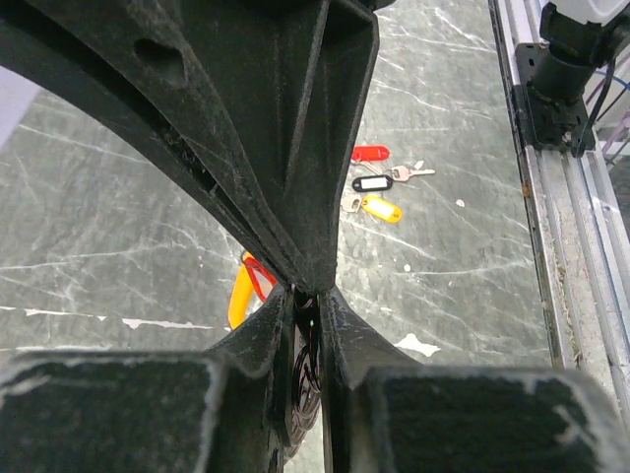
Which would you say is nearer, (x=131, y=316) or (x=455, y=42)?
(x=131, y=316)

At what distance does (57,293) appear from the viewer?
430 millimetres

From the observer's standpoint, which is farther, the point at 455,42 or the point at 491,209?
the point at 455,42

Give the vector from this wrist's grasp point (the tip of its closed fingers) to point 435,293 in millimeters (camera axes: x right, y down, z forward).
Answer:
(124, 37, 249)

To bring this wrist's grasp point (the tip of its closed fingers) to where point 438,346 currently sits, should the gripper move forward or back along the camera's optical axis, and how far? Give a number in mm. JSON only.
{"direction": "forward", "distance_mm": 223}

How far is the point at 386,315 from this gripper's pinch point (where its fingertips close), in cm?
25.8

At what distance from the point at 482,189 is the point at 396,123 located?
0.145 meters

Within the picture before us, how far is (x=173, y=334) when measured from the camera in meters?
0.397

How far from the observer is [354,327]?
0.313 ft

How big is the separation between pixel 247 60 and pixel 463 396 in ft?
0.276

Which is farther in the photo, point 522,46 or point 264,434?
point 522,46

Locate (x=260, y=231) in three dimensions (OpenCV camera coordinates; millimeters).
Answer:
(-14, -2, 100)

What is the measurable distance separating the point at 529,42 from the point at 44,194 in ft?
2.336

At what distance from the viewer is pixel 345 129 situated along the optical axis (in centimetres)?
11.3

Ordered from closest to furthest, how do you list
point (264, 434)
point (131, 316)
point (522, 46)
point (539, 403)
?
point (539, 403)
point (264, 434)
point (131, 316)
point (522, 46)

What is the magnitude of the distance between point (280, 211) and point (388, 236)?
0.346 meters

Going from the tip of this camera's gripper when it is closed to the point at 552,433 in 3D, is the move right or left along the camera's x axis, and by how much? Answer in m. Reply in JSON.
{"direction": "right", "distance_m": 0.018}

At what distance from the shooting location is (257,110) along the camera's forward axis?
93 mm

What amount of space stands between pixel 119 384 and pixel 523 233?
0.464m

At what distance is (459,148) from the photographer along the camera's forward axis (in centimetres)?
48.8

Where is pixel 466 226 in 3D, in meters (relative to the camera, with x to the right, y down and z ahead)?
(0.171, -0.015, 0.434)

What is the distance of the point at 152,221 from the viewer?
468mm

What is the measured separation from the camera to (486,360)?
0.363m

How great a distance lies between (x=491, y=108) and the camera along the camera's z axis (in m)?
0.518

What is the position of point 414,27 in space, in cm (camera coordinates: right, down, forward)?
(16.3, -34.2, 61.8)

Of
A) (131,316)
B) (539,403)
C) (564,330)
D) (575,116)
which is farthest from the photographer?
(575,116)

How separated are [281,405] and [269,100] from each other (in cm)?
7.3
